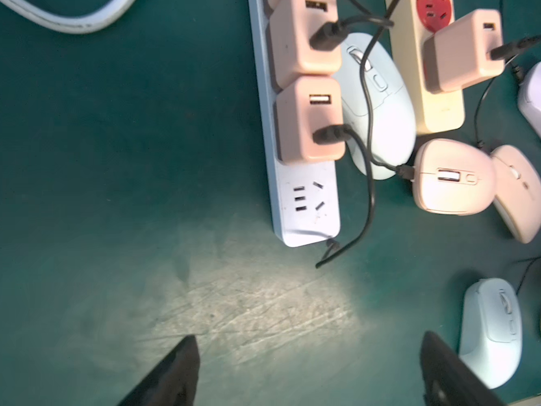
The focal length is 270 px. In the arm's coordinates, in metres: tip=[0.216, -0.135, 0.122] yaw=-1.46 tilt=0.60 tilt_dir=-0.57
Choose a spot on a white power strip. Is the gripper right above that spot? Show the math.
White power strip: pixel (302, 186)
Going straight down, the gripper lands at: (249, 254)
Gap right in the image ≈ 0.030 m
Gap up in the image ≈ 0.046 m
Image right, in the arm's axes = (cos(yaw), sin(yaw)) = (cos(-1.46), sin(-1.46)) = (0.111, -0.994)
Image up, in the arm's axes = (-sin(yaw), cos(yaw)) = (0.994, 0.111)
Move = gap right × image right + gap up × image up = 0.030 × (0.111, -0.994) + 0.046 × (0.994, 0.111) = (0.049, -0.025) m
New position = tip + move = (0.216, -0.135) + (0.049, -0.025) = (0.265, -0.160) m
Length of the move = √(0.049² + (-0.025)²) = 0.055 m
Lined up (within 0.02 m)? 0.055 ≥ 0.02, so no
